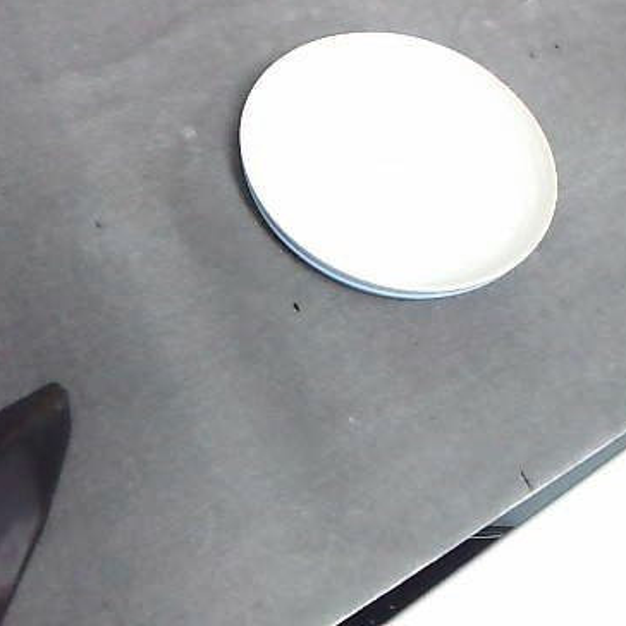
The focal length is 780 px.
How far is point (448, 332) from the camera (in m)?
0.46
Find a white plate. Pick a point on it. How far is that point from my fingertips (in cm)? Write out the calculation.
Where the fingertips would meet: pixel (368, 401), depth ≈ 12.3 cm
White plate: pixel (398, 160), depth ≈ 51.0 cm
Ahead = object depth - fingertip depth = 51.0 - 12.3 = 38.7 cm
Right of the fingertips ≈ 2.3 cm
Down from the fingertips ≈ -6.4 cm
Straight-line distance = √(ahead² + right² + down²) = √(38.7² + 2.3² + (-6.4)²) = 39.3 cm
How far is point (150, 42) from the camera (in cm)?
52.4
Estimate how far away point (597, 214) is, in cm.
52.6
